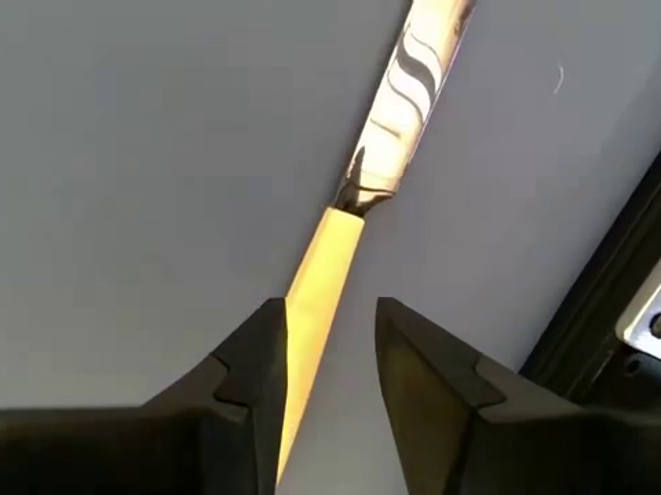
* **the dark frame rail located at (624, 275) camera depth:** 14.2 cm
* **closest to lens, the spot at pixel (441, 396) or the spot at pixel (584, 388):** the spot at pixel (441, 396)
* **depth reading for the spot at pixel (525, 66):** 11.7 cm
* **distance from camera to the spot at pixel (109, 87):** 9.3 cm
